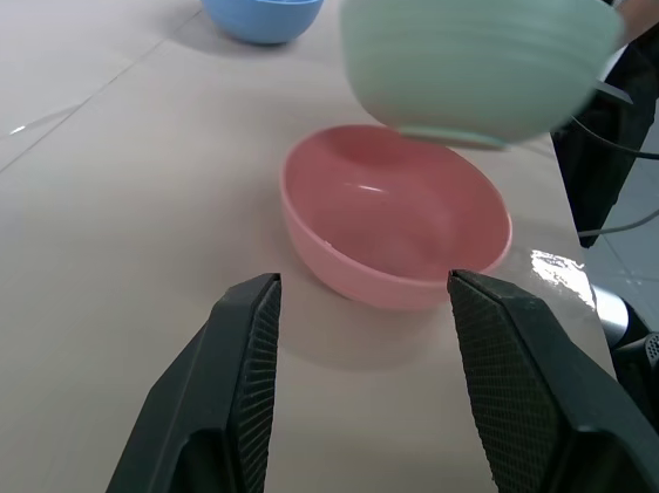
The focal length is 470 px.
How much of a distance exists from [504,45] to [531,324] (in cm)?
16.1

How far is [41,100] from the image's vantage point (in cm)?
33.6

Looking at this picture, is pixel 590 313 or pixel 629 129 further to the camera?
pixel 629 129

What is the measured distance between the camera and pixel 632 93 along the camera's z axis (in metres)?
0.96

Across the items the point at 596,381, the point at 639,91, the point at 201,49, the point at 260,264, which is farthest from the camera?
the point at 639,91

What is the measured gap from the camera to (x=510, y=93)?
20.5cm

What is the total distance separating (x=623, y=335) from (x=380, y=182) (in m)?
0.26

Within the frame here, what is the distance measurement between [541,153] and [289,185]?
289mm

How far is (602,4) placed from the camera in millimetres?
190

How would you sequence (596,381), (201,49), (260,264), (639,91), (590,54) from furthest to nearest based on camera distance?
1. (639,91)
2. (201,49)
3. (260,264)
4. (590,54)
5. (596,381)

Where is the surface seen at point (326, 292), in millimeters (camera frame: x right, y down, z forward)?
(-2, 26, 262)

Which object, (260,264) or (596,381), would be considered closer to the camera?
(596,381)

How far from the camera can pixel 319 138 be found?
0.28 metres

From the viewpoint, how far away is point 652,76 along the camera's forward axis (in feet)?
3.12

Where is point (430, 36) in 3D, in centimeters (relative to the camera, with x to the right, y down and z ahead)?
(4.4, -9.1, 20.1)

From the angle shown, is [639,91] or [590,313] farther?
[639,91]

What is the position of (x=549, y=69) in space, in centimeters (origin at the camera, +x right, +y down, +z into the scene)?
(9.4, -7.6, 19.8)

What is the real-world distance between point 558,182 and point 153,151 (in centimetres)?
33.6

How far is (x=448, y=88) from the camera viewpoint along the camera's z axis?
0.21m

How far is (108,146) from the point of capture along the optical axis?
12.40 inches

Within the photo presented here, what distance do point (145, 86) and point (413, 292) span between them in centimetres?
29.0

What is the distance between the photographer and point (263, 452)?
73mm

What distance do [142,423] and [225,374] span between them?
0.49 inches
